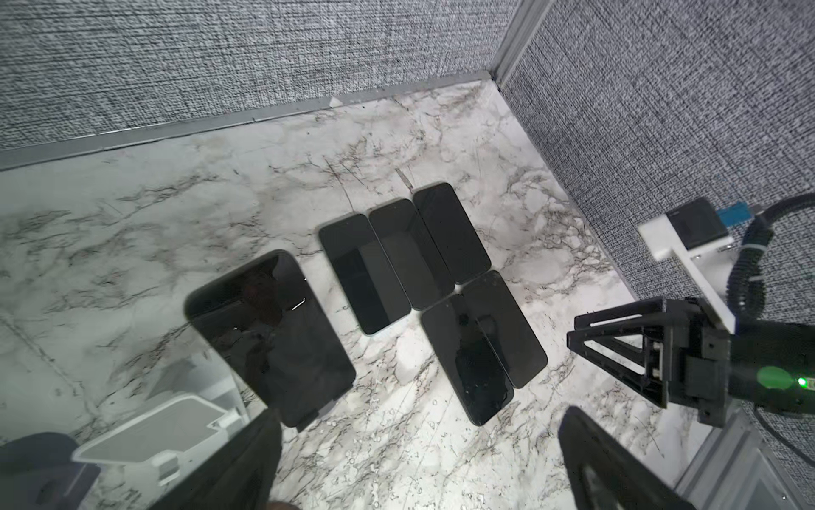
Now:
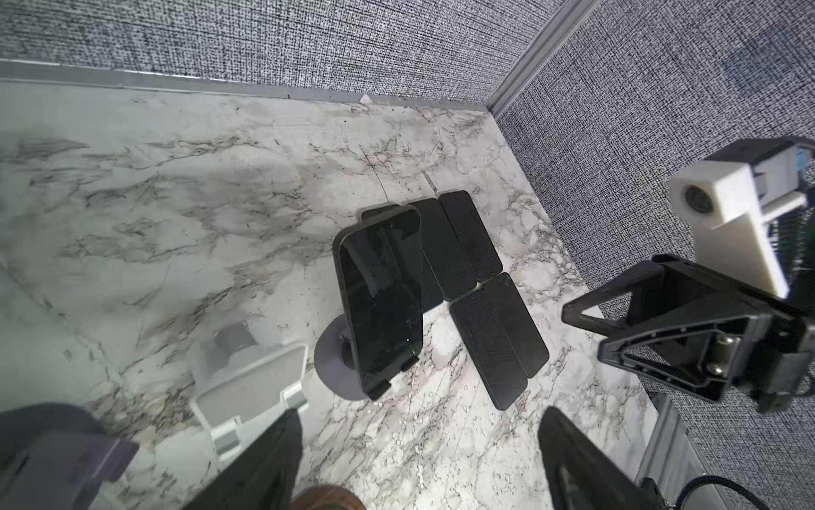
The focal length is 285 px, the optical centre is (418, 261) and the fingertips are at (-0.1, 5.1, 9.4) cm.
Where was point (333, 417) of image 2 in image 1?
[283, 437]
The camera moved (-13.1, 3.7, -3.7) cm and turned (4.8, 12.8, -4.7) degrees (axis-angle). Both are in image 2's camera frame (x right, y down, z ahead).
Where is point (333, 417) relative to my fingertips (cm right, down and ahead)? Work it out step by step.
In image 1: (283, 437)
Lens distortion: small
Corrected for the turn = (283, 437) rotated by (-4.8, -12.8, 4.7) degrees = (162, 487)
Parallax in x = 162 − 333 = -171 px
Pixels from centre = 162 − 418 = -256 px
Depth = (focal length × move right − pixels from centre × move ahead) ÷ parallax = (285 × (-13.1) − (-256) × (-3.7)) ÷ (-171) = (-3733.5 − 947.2) ÷ (-171) = -4680.7 ÷ (-171) = 27.4 cm
Right of the camera ≈ -8.3 cm
Down from the camera ≈ 14.0 cm
Offset = (right, down, depth) − fingertips = (-8.3, 14.0, 27.4) − (-0.1, 5.1, 9.4) = (-8.2, 8.9, 18.0) cm
Between the fingers? no
